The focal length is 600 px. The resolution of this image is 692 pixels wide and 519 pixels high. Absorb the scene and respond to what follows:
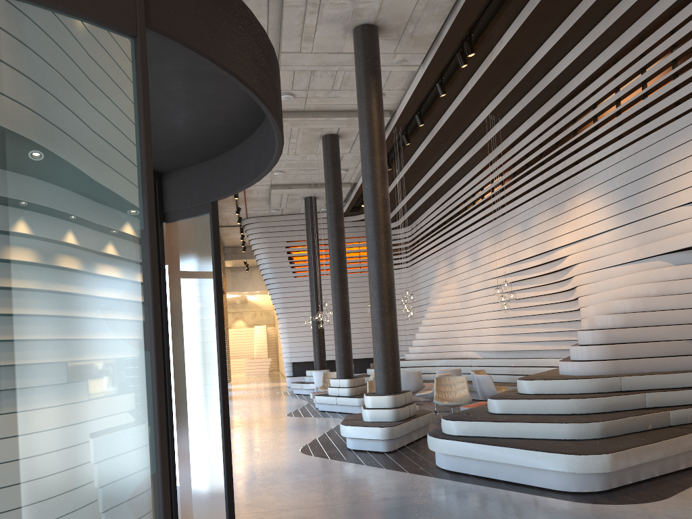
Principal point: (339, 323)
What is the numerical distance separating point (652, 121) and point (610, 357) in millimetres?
3203

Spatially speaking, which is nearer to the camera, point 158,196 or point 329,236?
point 158,196

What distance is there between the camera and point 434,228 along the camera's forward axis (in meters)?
17.5

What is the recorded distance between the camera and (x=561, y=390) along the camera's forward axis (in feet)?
22.0

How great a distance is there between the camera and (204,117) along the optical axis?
322cm

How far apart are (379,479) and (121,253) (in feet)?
16.7

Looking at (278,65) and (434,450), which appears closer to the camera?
(278,65)

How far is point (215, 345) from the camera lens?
3.98m

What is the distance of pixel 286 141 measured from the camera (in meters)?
13.2

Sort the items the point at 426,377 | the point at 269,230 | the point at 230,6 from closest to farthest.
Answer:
the point at 230,6 < the point at 426,377 < the point at 269,230

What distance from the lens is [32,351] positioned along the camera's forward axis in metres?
1.49

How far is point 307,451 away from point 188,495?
4220mm

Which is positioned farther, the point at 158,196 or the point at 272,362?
the point at 272,362

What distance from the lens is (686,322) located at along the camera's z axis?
6973 mm

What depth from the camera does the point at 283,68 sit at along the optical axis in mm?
9745

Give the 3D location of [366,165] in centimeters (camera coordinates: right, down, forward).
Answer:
(39, -226, 850)

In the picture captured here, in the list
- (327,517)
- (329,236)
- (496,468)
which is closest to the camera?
(327,517)

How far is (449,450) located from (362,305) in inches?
586

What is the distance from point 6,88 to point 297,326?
1997 centimetres

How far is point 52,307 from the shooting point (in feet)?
5.00

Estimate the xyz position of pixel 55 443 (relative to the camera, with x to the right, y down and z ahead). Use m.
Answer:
(-0.72, 0.30, 1.51)

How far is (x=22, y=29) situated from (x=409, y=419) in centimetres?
733

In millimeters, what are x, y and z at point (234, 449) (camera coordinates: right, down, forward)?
(-1541, 1848, 8753)
